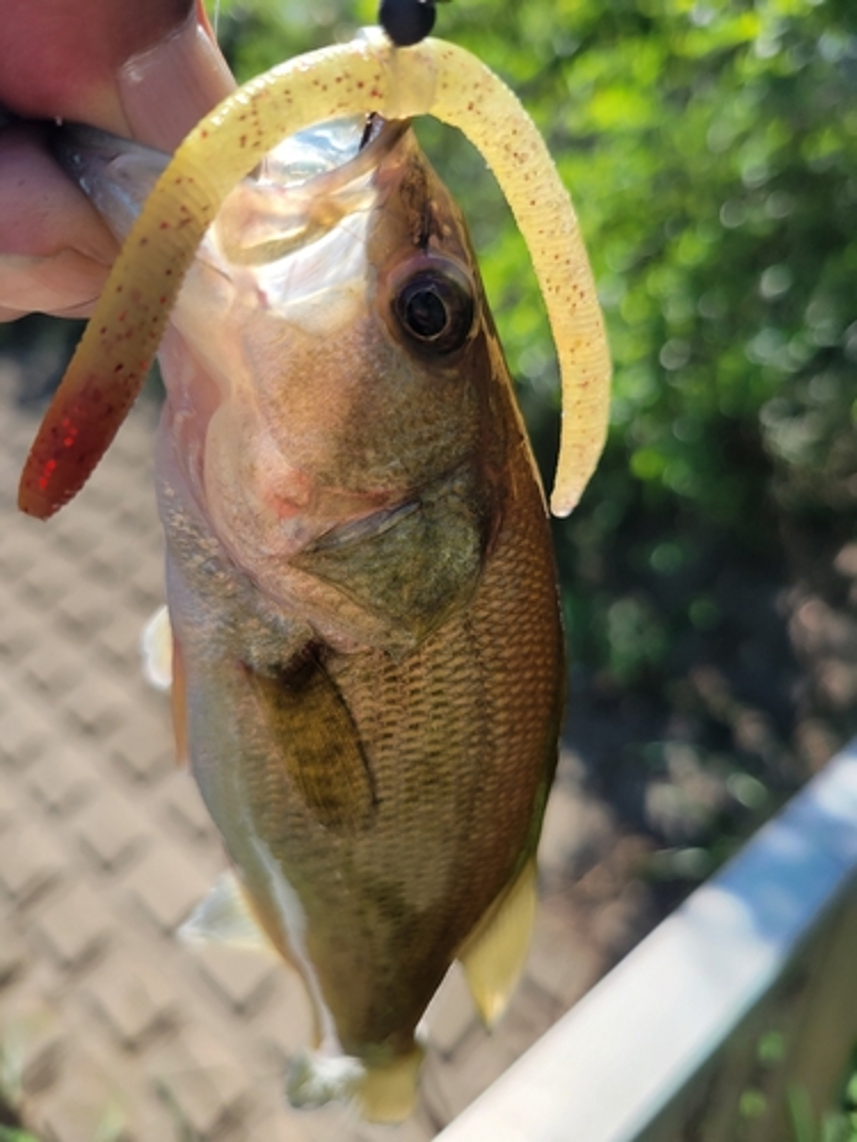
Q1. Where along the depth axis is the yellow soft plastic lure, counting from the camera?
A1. 155 millimetres

